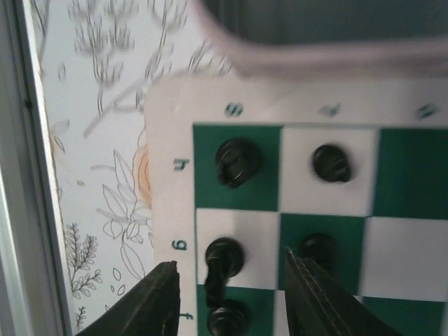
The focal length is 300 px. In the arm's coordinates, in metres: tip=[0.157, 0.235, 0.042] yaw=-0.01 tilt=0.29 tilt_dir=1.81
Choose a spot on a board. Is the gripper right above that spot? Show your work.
Board: at (423, 220)
Spot straight below the gripper: (245, 233)
Offset right in the image ≈ 0.073 m
Offset up in the image ≈ 0.009 m
Image right, in the arm's axes = (cos(yaw), sin(yaw)) = (cos(-0.01), sin(-0.01)) = (1.000, -0.010)
Image up, in the arm's axes = (-sin(yaw), cos(yaw)) = (0.010, 1.000)
Move = offset right * image right + offset up * image up = 0.073 * (1.000, -0.010) + 0.009 * (0.010, 1.000) = (0.073, 0.008) m
Goal = tip + move = (0.157, 0.235) + (0.073, 0.008) = (0.230, 0.243) m
Length of the move = sqrt(0.073^2 + 0.008^2) = 0.073 m
Lined up (within 0.02 m)? 0.073 >= 0.02, so no
